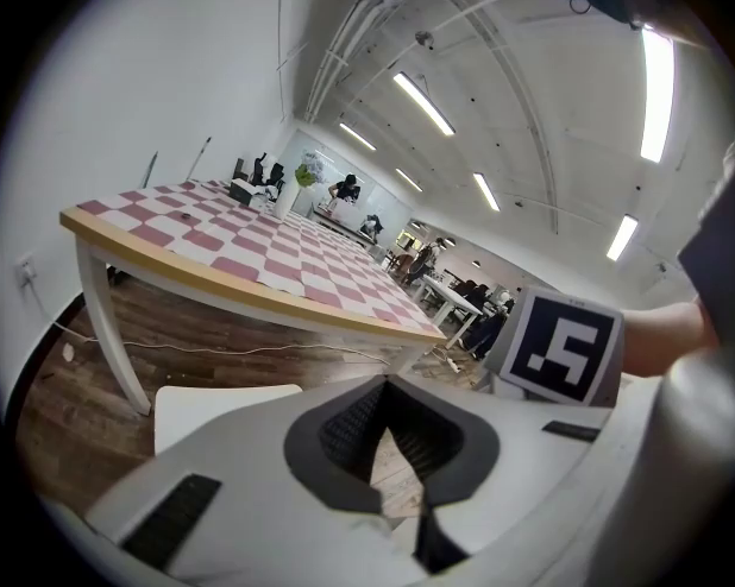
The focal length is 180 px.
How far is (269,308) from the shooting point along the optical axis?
0.928 ft

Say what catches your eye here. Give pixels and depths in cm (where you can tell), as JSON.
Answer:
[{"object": "long table", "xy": [226, 256], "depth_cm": 28.9}, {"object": "white seat", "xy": [214, 405]}]

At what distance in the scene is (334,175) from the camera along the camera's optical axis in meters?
4.116

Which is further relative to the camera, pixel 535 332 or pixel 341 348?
pixel 341 348

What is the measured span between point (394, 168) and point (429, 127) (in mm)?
1744

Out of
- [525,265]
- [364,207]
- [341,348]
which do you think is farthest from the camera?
[364,207]

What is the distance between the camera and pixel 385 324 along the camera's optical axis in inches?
16.42

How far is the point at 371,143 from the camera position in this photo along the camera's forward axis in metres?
3.871

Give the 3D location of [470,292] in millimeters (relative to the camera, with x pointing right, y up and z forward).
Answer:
(2115, 3, 3382)

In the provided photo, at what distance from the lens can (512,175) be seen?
2.524 m

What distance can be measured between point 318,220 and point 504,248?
4.281 m

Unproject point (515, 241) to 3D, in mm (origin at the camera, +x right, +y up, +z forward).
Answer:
(3513, 1222, 3416)

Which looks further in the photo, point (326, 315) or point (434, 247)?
point (434, 247)

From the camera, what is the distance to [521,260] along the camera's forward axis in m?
3.329

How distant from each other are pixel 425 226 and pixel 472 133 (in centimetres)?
287.7

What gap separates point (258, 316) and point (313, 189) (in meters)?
4.839

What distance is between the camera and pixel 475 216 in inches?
160.95

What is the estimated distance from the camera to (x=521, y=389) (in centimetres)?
8.5
